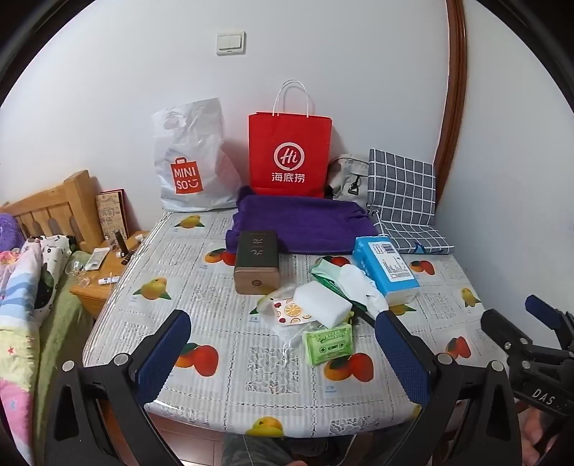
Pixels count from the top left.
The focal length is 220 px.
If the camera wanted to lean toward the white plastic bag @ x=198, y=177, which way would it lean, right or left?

left

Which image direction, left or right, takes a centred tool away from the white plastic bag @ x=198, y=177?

right

